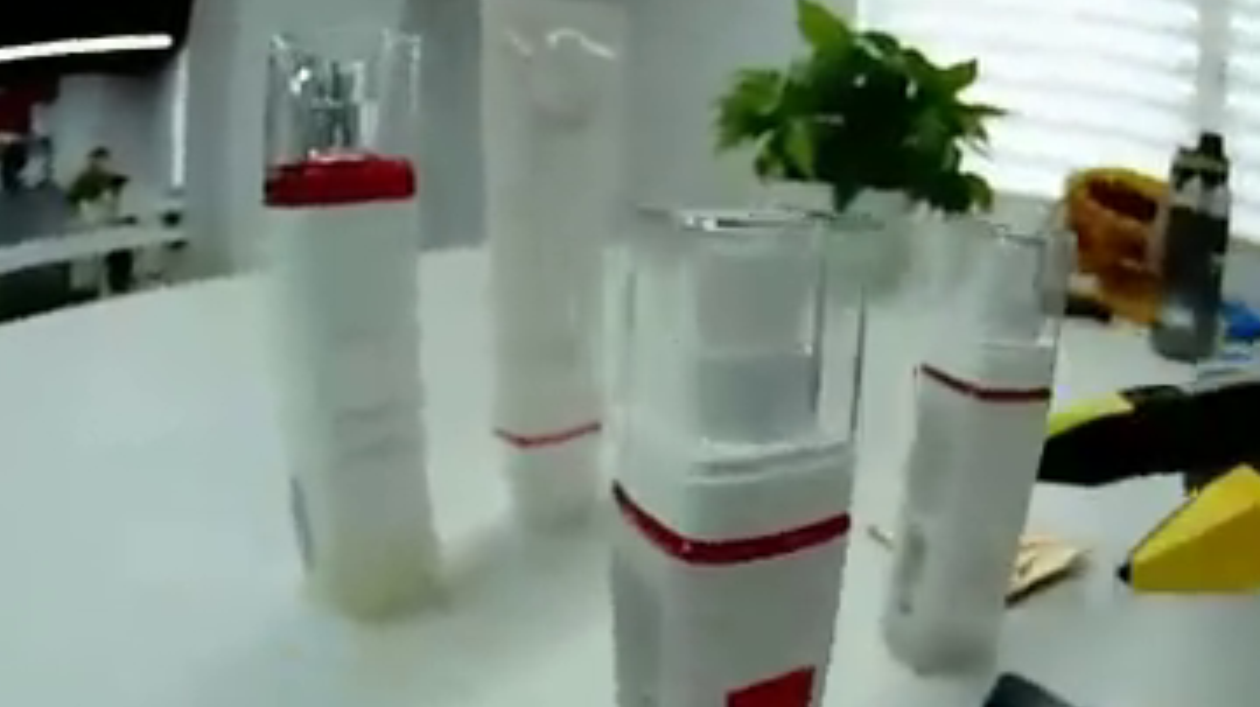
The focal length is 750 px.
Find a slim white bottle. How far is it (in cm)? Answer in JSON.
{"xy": [743, 351], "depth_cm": 8.8}
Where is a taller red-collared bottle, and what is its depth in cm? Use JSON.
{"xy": [337, 96], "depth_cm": 15.5}
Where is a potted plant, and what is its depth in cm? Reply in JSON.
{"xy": [869, 124], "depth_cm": 82.4}
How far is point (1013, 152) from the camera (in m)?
2.09
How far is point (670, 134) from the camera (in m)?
2.66
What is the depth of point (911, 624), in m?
0.20
